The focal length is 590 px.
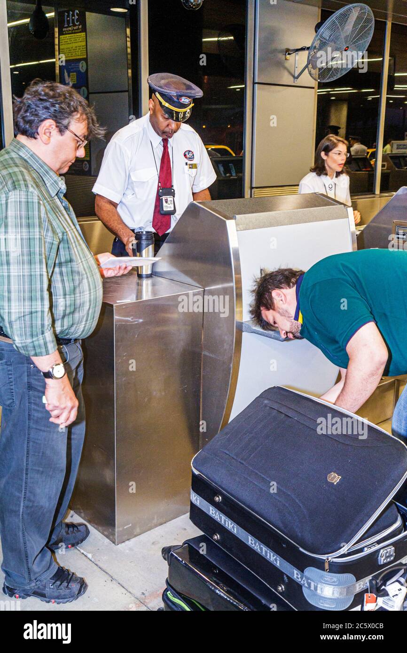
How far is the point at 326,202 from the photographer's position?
8.00ft

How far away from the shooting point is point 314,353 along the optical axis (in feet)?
7.77

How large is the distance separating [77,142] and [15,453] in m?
0.95

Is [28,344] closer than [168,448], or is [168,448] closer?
[28,344]

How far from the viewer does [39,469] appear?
5.93ft

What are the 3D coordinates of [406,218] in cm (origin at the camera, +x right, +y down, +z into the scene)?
(91, -49, 265)

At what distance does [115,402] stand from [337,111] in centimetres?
488

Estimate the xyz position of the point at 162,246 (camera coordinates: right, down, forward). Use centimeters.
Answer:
(-17, -32, 238)

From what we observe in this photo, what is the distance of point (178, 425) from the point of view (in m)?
2.28

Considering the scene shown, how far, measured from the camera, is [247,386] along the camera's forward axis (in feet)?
7.22

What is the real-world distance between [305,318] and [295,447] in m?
0.50

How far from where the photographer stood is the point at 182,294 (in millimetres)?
2156

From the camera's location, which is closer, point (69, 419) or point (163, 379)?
point (69, 419)

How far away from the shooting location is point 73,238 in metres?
1.74

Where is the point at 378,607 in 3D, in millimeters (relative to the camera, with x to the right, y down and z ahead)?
(377, 607, 1275)

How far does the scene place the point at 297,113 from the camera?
211 inches

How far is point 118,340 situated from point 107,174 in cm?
105

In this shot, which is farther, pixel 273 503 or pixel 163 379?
pixel 163 379

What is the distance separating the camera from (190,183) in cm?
292

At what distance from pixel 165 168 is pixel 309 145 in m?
3.17

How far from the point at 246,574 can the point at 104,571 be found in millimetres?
808

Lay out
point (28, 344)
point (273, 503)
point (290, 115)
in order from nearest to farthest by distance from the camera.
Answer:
point (273, 503) < point (28, 344) < point (290, 115)

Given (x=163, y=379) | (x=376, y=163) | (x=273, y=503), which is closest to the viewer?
(x=273, y=503)
